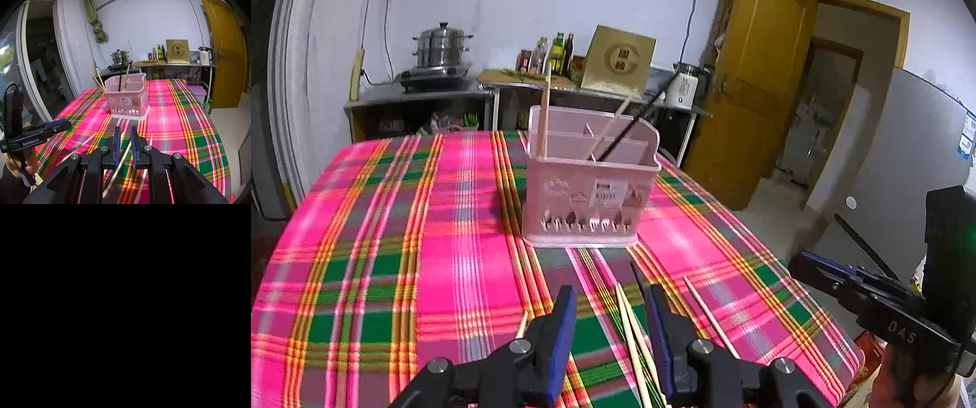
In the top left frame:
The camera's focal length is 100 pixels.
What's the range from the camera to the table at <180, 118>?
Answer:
Approx. 11.4in.
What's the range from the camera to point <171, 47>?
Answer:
Approx. 35.4in.
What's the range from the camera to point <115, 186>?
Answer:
Approx. 6.2in.
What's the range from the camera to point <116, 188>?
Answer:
Approx. 6.0in.
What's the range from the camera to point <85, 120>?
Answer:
Approx. 16.0in.
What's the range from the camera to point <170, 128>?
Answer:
Approx. 10.5in.
